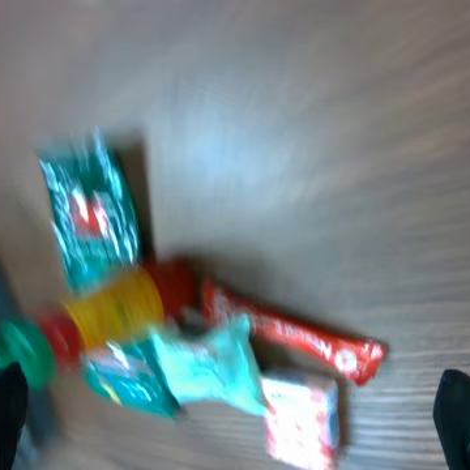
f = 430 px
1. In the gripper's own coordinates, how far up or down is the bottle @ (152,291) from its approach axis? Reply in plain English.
You'd move 11.2cm down.
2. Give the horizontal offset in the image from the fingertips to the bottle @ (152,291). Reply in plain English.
Close to 6.5cm left.
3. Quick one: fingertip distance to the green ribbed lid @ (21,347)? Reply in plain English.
Approximately 22.9cm.
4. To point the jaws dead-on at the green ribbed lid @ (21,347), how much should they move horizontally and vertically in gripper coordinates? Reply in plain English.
It's 13.7cm left and 11.0cm down.
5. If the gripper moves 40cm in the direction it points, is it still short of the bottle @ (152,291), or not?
No
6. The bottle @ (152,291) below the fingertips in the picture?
No.
